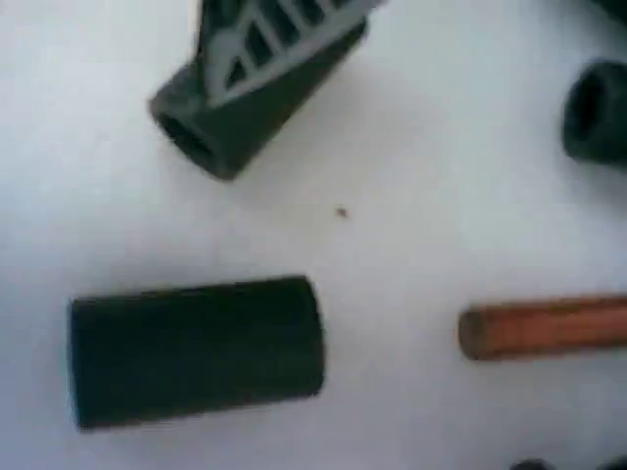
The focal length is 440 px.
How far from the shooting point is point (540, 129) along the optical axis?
0.537 feet

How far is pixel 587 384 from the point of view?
0.177m

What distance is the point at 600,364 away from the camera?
0.176 meters

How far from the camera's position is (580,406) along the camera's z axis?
0.179 metres

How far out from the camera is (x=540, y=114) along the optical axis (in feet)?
0.534

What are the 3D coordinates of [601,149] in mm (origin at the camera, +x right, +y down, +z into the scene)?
(98, -26, 149)

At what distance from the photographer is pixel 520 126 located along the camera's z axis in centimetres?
16.4

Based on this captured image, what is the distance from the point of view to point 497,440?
0.602ft

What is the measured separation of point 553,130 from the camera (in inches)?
6.43
